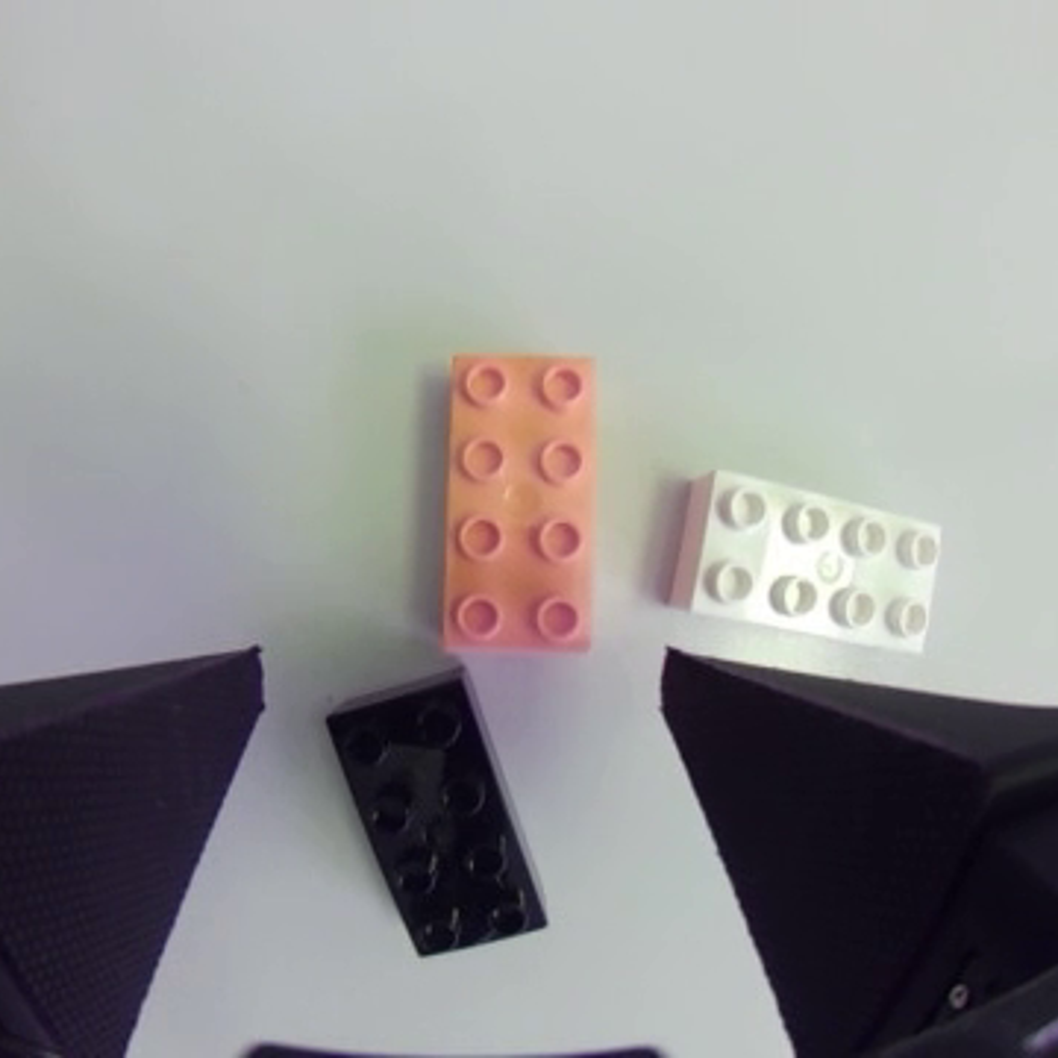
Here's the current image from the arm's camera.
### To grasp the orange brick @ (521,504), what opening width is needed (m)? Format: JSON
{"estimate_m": 0.031}

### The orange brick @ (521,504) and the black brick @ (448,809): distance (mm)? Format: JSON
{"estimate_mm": 67}

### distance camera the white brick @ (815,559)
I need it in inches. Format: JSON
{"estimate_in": 5.2}

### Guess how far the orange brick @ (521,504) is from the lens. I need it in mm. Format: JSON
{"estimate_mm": 138}

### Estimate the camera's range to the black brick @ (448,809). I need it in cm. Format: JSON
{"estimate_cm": 13.0}

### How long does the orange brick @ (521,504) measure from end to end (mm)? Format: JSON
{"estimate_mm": 62}

